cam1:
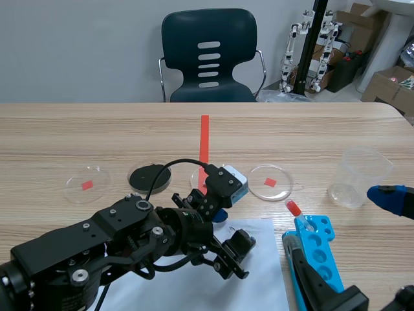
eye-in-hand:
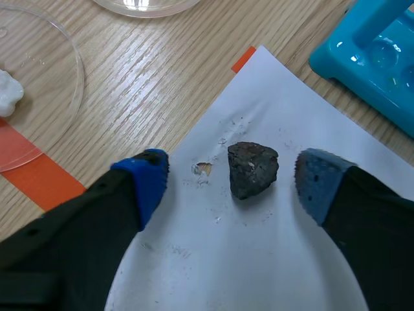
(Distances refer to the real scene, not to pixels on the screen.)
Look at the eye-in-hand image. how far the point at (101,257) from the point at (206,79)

My estimate is 10.0 cm.

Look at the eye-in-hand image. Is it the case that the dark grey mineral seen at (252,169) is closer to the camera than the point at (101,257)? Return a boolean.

false

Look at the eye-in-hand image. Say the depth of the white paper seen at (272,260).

12.3 cm or so.

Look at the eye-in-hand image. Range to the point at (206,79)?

The depth is 13.8 cm.

